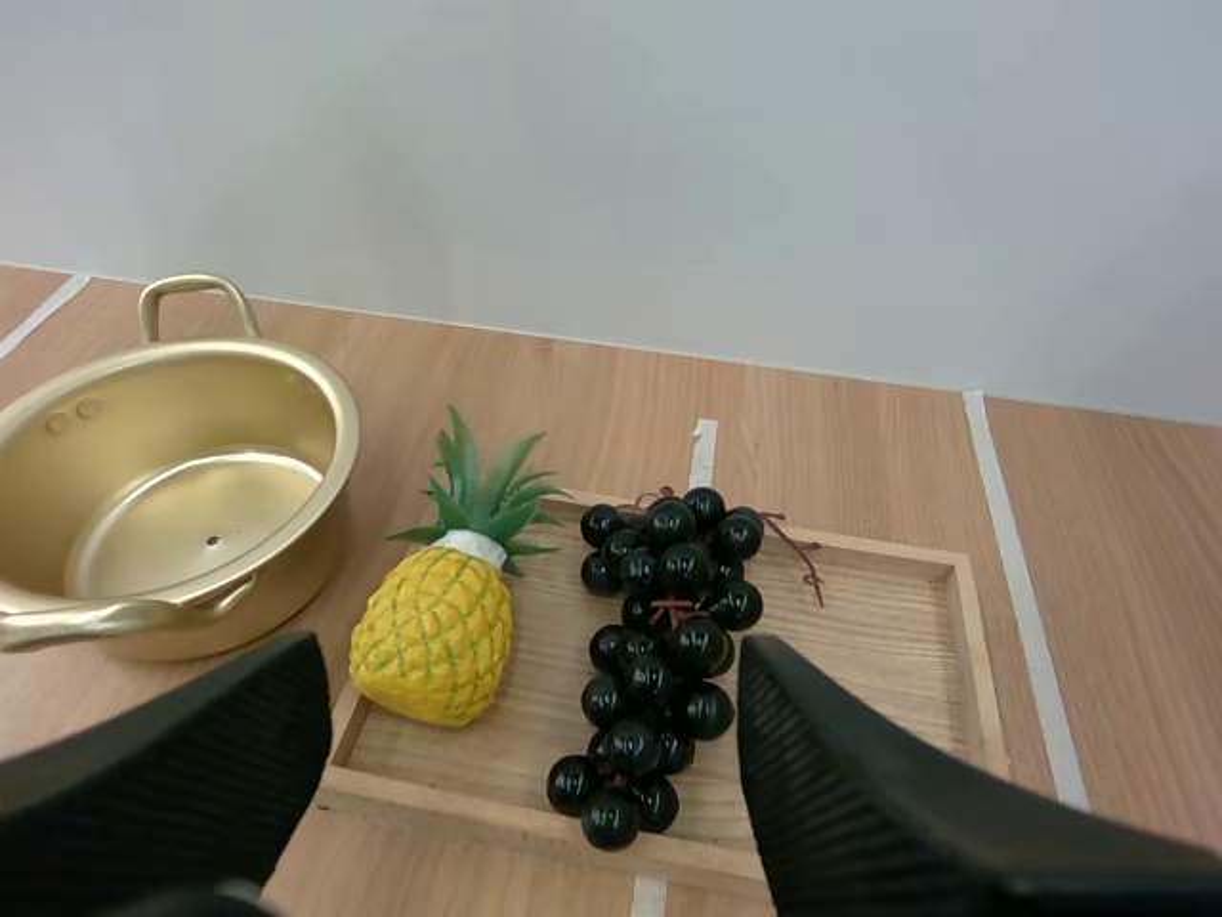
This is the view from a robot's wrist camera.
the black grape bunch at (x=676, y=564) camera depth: 0.288 m
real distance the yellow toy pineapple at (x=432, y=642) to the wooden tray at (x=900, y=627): 0.212 m
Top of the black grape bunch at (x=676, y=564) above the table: 0.070 m
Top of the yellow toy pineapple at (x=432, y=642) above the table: 0.067 m
